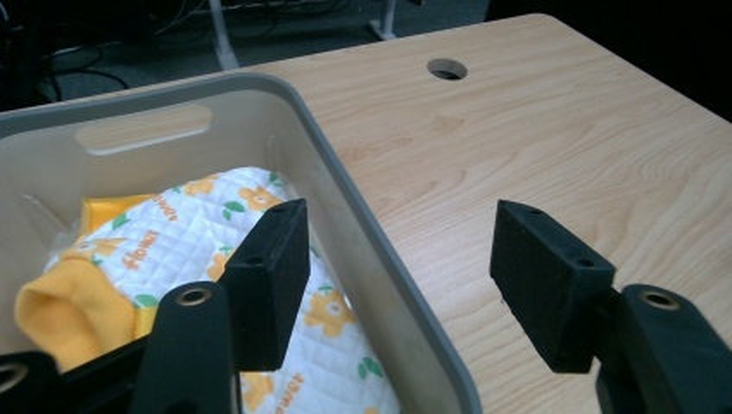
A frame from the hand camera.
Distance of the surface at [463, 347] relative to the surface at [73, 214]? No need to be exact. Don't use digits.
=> Twenty-eight centimetres
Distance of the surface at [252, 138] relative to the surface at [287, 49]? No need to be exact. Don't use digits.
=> One hundred fifty-four centimetres
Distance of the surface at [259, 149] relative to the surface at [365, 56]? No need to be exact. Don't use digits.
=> Twenty-three centimetres
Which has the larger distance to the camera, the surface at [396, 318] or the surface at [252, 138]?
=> The surface at [252, 138]
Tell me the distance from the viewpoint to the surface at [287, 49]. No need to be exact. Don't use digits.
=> One hundred sixty-six centimetres
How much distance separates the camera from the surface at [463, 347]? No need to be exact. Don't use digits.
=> Twenty-four centimetres
